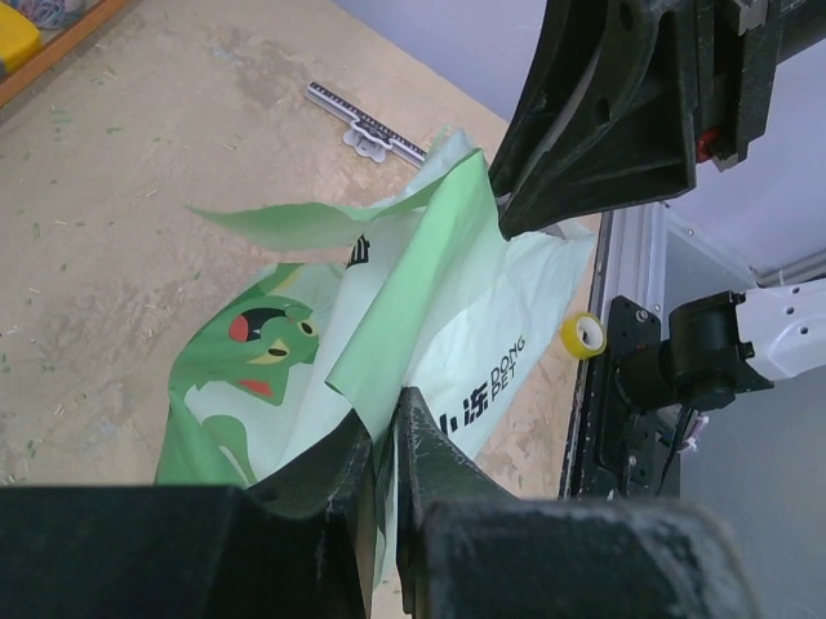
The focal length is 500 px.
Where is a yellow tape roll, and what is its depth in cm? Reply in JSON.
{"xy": [584, 334], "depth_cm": 53.5}
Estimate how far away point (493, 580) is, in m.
0.03
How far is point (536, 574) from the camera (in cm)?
3.1
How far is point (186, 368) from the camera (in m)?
0.27
